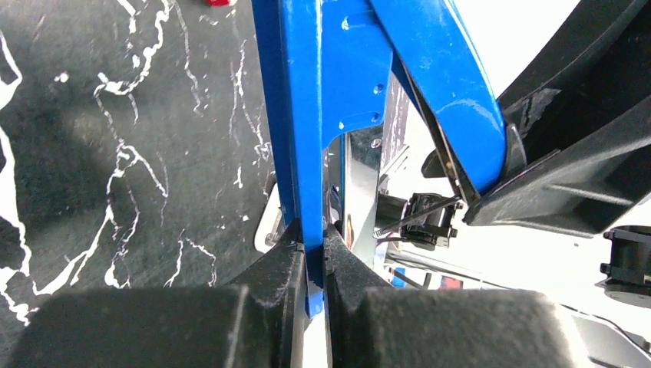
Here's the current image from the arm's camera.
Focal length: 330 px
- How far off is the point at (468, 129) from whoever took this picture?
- 11.5 cm
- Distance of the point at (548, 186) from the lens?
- 14.3 cm
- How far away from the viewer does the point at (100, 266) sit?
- 15.4 cm
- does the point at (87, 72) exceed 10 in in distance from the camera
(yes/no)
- no
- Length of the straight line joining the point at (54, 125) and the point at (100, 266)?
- 6.8 cm
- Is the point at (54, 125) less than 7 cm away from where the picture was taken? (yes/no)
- no
